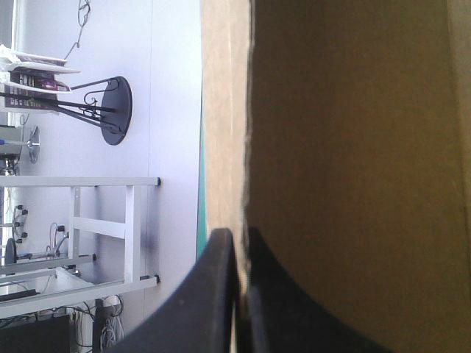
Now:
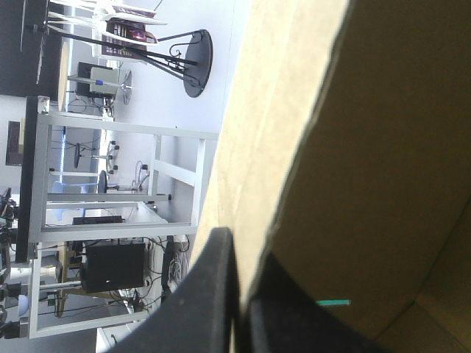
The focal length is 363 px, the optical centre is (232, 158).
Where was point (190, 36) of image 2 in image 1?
[106, 83]
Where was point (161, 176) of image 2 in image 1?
[83, 235]
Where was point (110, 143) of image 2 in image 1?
[16, 208]
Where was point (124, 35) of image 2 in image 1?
[31, 84]
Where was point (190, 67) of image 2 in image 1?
[108, 114]
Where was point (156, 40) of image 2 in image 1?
[68, 88]
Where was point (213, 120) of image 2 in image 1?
[138, 165]
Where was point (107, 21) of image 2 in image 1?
[11, 71]
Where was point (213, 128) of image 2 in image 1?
[140, 173]
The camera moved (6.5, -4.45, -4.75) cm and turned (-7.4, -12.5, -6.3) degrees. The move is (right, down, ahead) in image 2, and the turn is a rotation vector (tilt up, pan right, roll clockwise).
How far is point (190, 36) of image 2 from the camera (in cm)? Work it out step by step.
Match in image 1: (106, 83)
Lens distortion: small
Without the rotation = (106, 83) rotated by (7.4, 12.5, 6.3) degrees = (198, 28)
Parallax in x = 198 - 190 = 8 px, too small to triangulate
Depth ~ 293.2 cm
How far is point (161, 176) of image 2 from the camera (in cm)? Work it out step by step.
Match in image 1: (83, 235)
Lens distortion: small
Without the rotation = (83, 235) rotated by (7.4, 12.5, 6.3) degrees = (166, 172)
Parallax in x = 166 - 161 = 5 px, too small to triangulate
Depth ~ 353.0 cm
